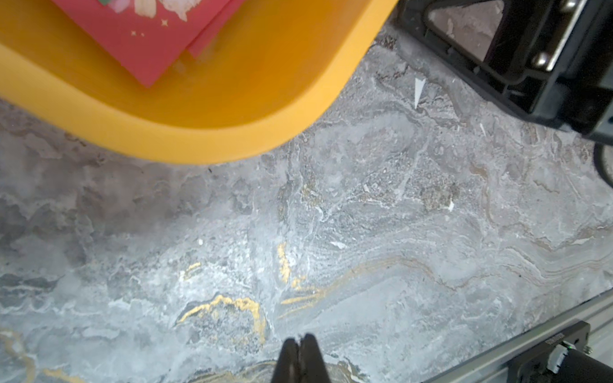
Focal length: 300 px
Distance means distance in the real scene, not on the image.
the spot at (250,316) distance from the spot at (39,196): 0.106 m.
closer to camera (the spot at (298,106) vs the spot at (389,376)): The spot at (298,106).
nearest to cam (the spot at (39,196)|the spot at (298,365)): The spot at (298,365).
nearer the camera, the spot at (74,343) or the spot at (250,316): The spot at (74,343).
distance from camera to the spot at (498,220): 0.279 m.
